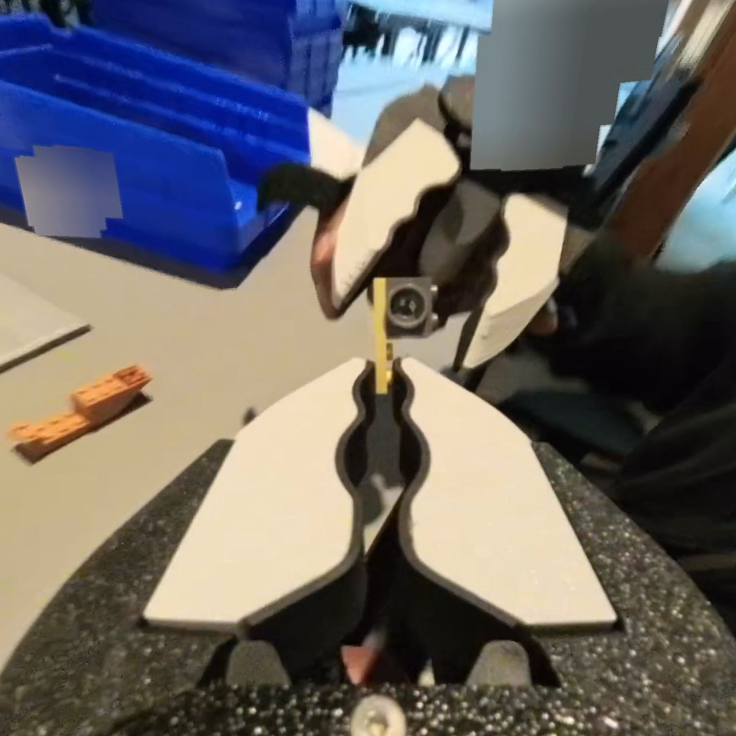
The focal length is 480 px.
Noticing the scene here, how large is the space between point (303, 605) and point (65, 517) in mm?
220

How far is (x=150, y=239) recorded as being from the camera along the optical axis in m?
0.420

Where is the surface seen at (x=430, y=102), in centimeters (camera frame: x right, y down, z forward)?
(2.7, -11.1, 21.0)

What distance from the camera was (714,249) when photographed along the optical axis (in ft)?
11.286

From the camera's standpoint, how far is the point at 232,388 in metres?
0.323

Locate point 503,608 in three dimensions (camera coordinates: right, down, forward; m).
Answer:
(0.018, 0.033, 0.061)

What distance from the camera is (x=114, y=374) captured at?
28.5 centimetres

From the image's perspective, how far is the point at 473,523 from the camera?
75 mm

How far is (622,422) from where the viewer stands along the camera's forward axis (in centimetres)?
50.4

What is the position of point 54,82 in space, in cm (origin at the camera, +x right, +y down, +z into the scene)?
(-33.2, -29.9, 54.5)

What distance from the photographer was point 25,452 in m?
0.254

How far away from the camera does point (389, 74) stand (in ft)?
4.816

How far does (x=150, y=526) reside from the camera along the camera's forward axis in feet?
0.248
